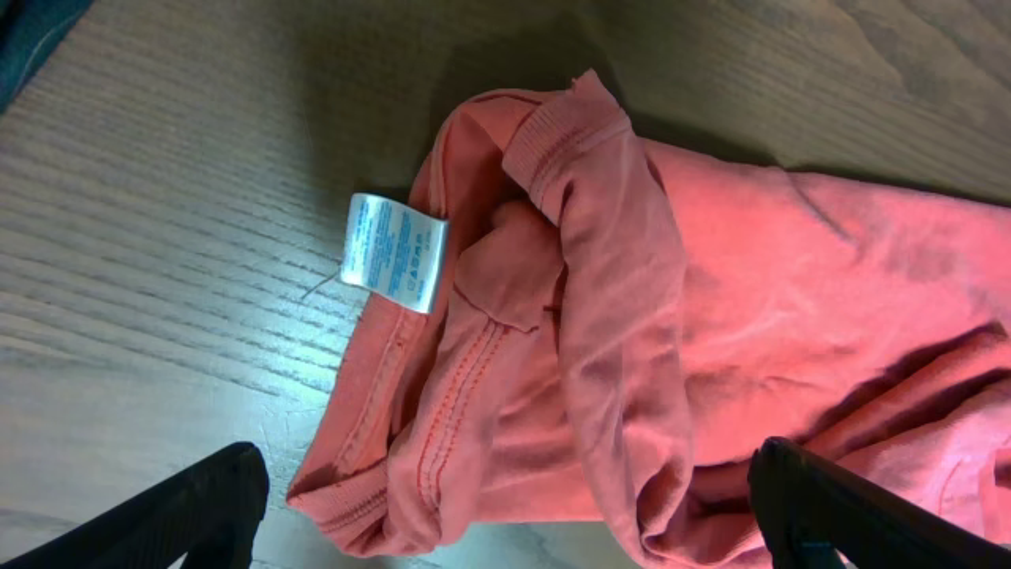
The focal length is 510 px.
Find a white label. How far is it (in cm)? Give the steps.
Position in the image: (395, 244)
Edges: (383, 294), (402, 205)
Size in pixels = sqrt((402 - 383)**2 + (294 - 205)**2) = 91 px
Real size ~ 3.0 cm
Depth = focal length * real size / size in pixels = 510 * 3.0 / 91 = 16.8 cm
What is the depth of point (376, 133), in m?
0.168
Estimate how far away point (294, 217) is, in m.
0.170
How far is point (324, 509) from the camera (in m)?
0.175
